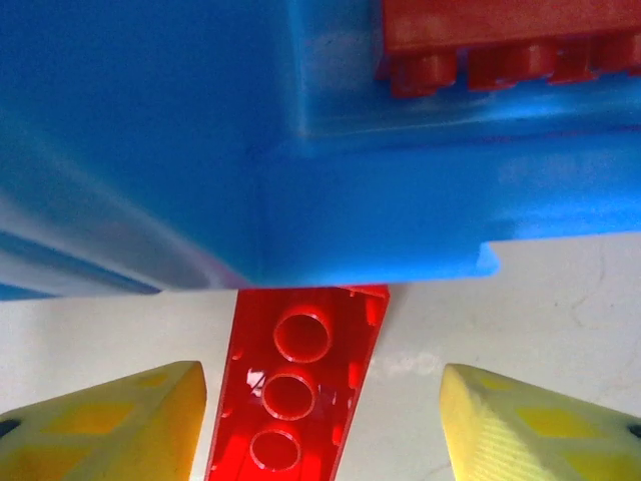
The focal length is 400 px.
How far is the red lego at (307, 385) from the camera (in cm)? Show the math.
True size ≈ 3.1 cm
Edges: (225, 371), (358, 394)
Size in pixels = sqrt((358 - 225)^2 + (394 - 371)^2) = 135 px
Distance = focal length * true size / size in pixels = 400 * 3.1 / 135 = 9.2 cm
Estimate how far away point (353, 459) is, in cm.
12.1
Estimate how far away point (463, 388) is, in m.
0.08
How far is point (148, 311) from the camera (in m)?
0.11
